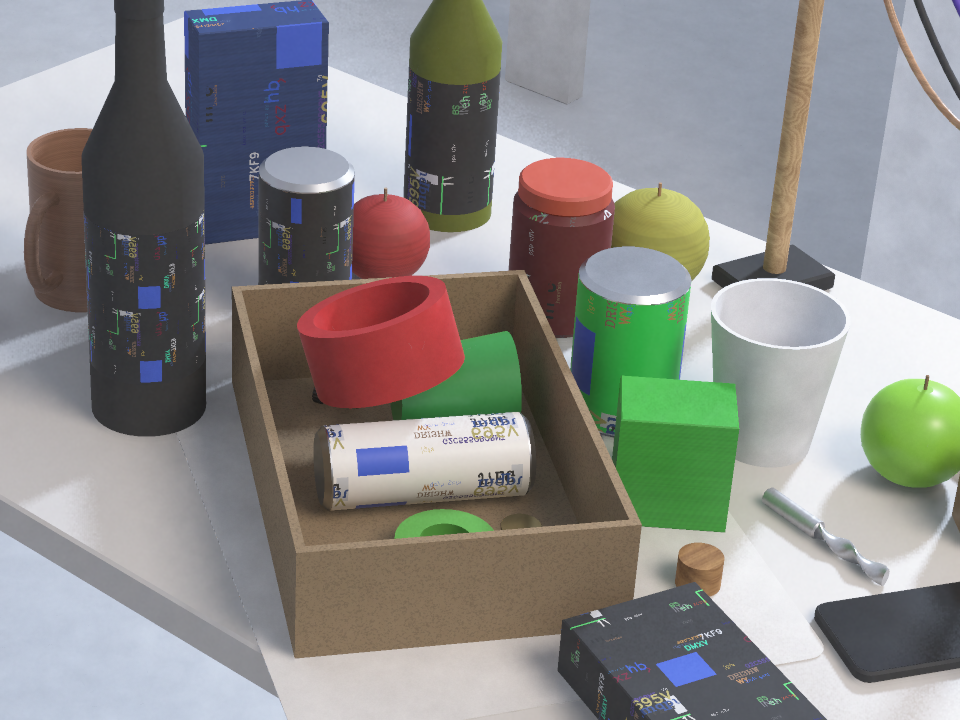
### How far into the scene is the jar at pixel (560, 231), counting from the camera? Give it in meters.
1.58

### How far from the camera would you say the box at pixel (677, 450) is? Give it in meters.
1.41

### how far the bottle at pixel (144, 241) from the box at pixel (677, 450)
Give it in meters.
0.35

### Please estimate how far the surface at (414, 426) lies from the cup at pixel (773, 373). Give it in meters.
0.23

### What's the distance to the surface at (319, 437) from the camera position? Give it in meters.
1.41

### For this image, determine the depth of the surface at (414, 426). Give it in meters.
1.42

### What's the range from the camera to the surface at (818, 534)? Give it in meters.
1.44

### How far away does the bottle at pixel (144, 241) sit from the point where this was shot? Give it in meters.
1.42

